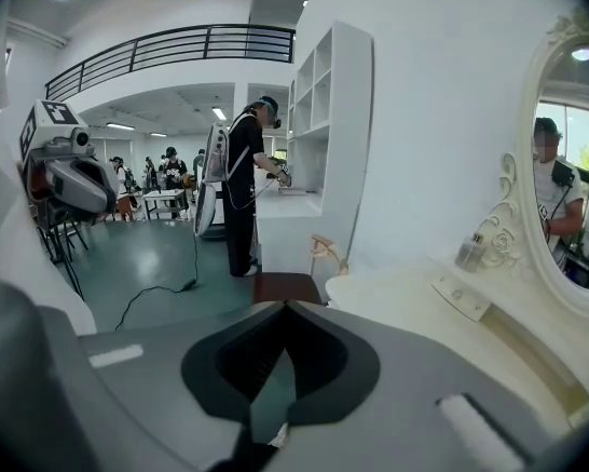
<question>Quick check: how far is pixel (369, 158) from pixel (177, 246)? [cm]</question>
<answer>252.0 centimeters</answer>
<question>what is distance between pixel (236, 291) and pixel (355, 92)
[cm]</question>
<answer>173.9 centimeters</answer>
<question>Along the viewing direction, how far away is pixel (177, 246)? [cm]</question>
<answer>203.7 centimeters</answer>
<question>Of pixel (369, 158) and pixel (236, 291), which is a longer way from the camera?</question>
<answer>Pixel (236, 291)</answer>
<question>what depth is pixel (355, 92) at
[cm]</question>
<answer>72.6 centimeters</answer>
